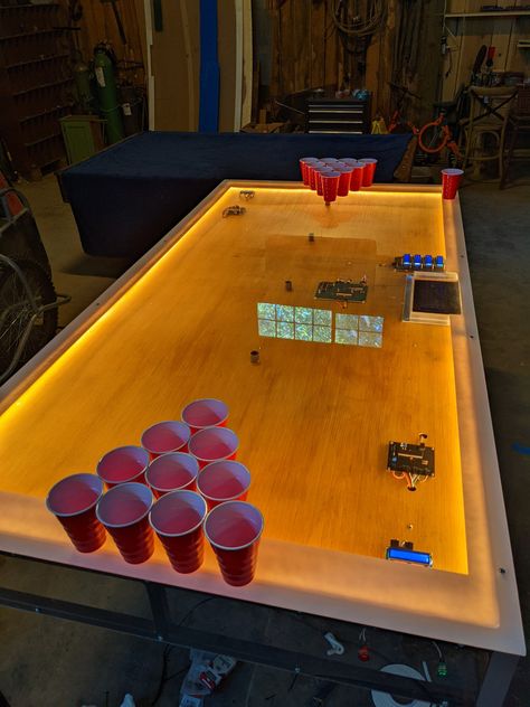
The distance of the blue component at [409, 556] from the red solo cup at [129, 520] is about 46 centimeters.
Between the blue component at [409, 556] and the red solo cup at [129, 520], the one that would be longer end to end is the red solo cup.
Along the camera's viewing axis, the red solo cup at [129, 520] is 124 centimeters out.
